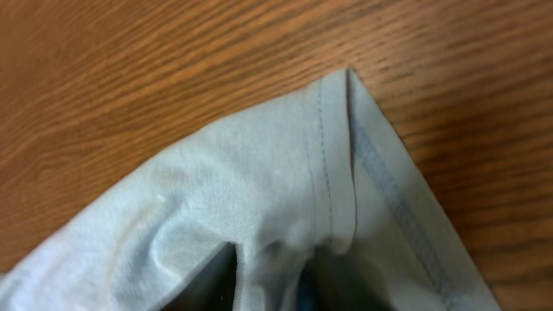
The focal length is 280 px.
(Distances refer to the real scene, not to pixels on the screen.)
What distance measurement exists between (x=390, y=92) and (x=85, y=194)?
169mm

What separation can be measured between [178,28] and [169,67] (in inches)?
0.70

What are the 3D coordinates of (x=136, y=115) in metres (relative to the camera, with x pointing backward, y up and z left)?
(-0.141, 0.020, 0.069)

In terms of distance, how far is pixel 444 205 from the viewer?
0.091 m

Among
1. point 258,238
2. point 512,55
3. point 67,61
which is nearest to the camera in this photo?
point 512,55

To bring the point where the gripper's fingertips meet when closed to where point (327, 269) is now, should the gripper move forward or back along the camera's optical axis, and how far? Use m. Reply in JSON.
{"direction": "back", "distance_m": 0.020}

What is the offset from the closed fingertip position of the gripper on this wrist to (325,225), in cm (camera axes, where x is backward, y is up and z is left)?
(-0.7, 0.9, -1.9)

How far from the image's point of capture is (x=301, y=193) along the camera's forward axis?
0.340ft

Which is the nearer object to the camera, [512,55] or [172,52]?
[512,55]

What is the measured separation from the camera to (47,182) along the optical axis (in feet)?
0.575

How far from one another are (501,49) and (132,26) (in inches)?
5.94

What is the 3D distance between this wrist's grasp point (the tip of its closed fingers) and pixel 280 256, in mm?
16

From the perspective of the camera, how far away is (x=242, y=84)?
0.116m

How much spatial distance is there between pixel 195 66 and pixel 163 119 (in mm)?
31

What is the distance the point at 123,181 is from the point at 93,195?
0.031 metres

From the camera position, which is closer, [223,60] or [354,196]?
[354,196]

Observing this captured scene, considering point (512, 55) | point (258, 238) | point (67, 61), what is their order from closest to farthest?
point (512, 55), point (258, 238), point (67, 61)

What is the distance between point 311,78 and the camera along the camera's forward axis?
10.5 centimetres

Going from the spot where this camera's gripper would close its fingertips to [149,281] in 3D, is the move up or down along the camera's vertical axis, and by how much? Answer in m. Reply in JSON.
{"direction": "down", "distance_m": 0.028}

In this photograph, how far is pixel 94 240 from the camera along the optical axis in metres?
0.155

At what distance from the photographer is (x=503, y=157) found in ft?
0.277

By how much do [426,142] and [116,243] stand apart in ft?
0.495

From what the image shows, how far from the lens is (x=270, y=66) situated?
11.1 cm

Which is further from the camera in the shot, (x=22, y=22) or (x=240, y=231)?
(x=22, y=22)

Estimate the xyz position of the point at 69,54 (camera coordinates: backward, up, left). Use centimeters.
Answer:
(-15.6, 5.6, 11.5)

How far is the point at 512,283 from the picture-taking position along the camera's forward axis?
0.086m

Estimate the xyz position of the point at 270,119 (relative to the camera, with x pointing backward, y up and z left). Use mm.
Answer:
(-108, 13, 2)
